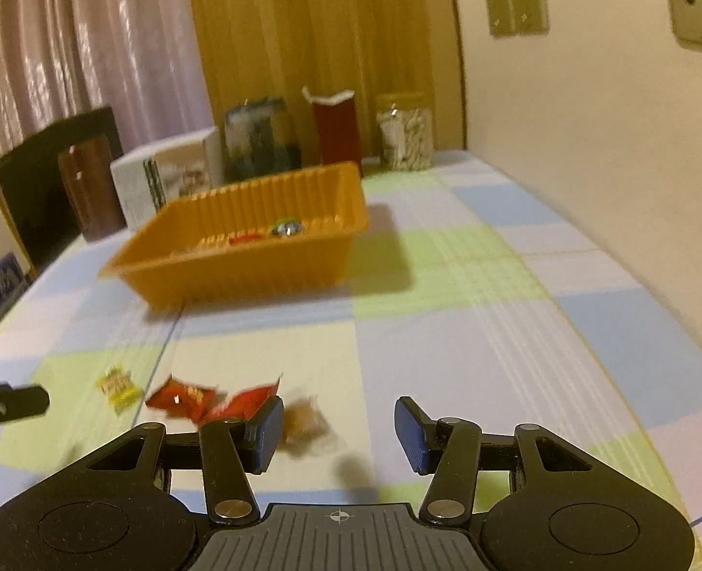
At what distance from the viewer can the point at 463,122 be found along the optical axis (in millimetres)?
693

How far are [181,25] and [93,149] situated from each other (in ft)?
3.471

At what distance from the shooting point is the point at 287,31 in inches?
22.15

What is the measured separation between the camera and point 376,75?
629 millimetres

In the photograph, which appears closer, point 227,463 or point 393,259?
point 227,463

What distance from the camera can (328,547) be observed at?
45mm

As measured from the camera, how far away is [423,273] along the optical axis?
0.344 m

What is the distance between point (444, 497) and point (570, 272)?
1.094ft

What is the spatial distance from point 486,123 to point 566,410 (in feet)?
1.882

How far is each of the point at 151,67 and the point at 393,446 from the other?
5.577 ft

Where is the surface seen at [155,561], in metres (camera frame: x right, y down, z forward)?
(-0.029, 0.040, 0.036)

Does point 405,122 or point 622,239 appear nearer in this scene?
point 622,239

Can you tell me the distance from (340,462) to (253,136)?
0.533 meters

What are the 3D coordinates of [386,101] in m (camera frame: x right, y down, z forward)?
(0.063, -0.318, 0.570)

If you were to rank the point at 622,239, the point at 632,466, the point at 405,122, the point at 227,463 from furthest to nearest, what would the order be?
1. the point at 405,122
2. the point at 622,239
3. the point at 632,466
4. the point at 227,463

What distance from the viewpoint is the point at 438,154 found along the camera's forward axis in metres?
0.701

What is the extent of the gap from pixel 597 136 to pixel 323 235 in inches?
13.07

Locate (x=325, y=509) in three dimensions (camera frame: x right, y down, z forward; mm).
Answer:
(-4, 38, 54)

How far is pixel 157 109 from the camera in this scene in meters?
1.296

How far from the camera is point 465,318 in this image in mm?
283

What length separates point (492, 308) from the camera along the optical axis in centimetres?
28.7

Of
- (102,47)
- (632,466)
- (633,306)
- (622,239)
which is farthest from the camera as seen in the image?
(102,47)

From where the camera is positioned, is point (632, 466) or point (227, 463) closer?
point (227, 463)
